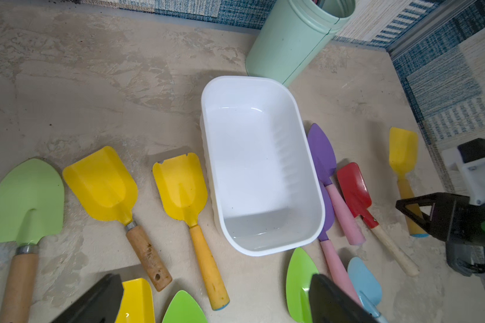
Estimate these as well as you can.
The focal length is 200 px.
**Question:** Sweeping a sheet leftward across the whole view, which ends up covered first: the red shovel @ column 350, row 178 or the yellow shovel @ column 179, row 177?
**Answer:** The red shovel.

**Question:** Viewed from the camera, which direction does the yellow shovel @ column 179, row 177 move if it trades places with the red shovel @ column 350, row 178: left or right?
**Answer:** Right.

